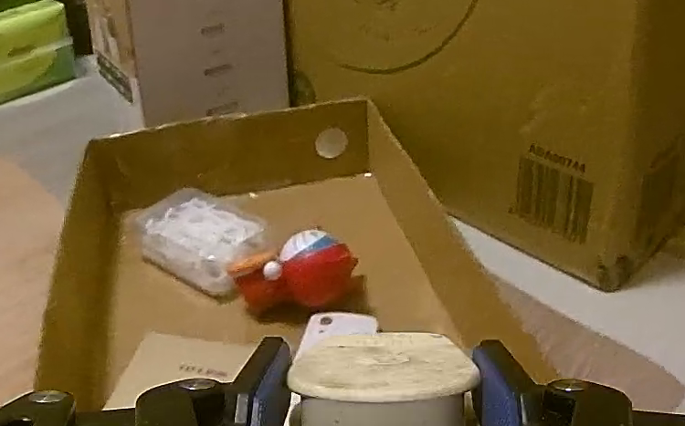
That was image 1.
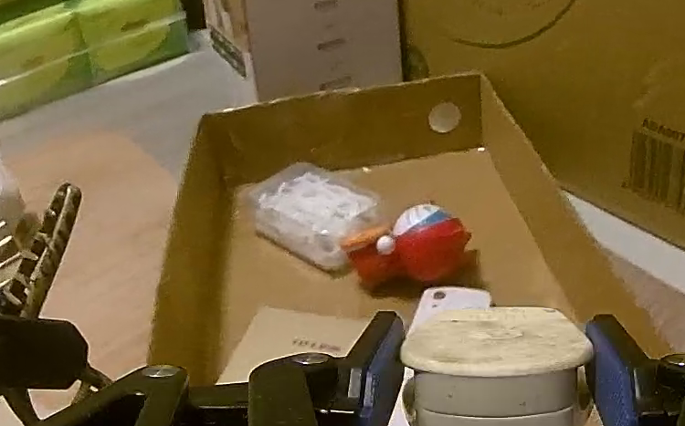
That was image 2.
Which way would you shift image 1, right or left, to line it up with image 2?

Right

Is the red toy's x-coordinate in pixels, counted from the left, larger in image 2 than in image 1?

Yes

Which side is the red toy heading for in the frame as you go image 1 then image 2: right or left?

Right

